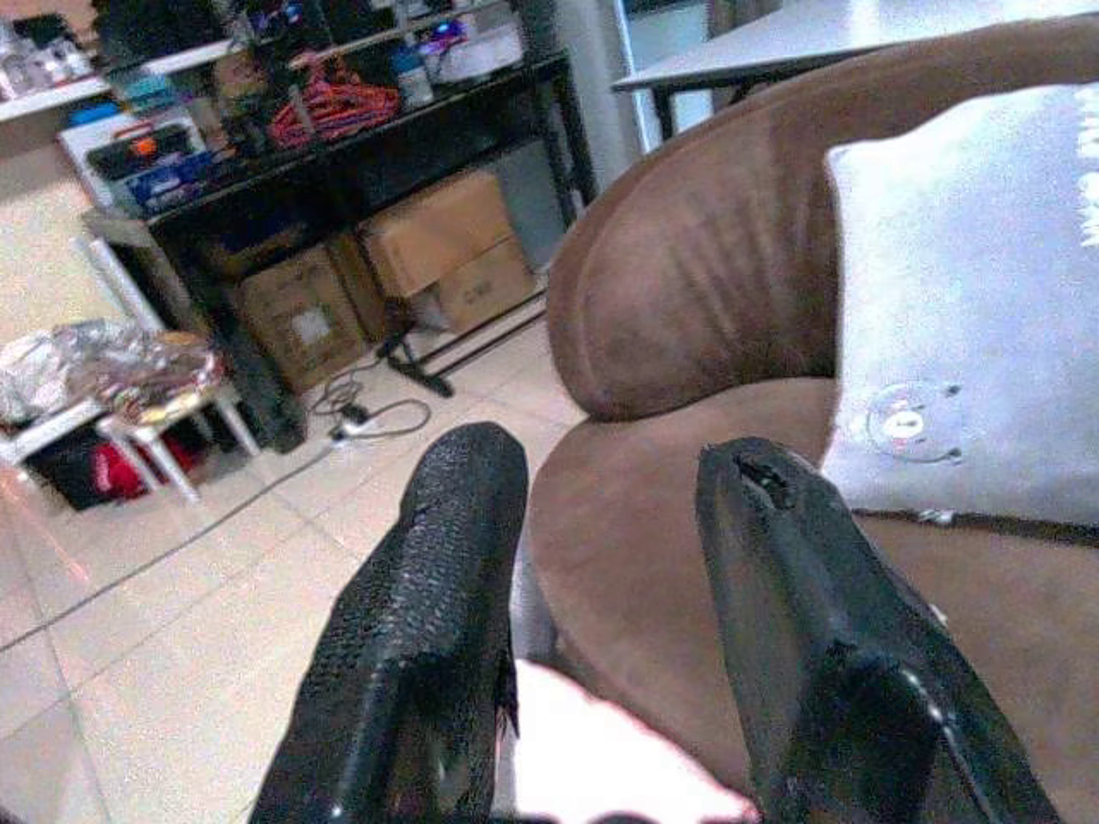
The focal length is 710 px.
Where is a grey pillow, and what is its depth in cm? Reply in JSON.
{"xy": [967, 412], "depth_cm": 60.9}
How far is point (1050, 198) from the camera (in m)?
0.614
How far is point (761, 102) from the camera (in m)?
0.943
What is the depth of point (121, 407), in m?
1.782
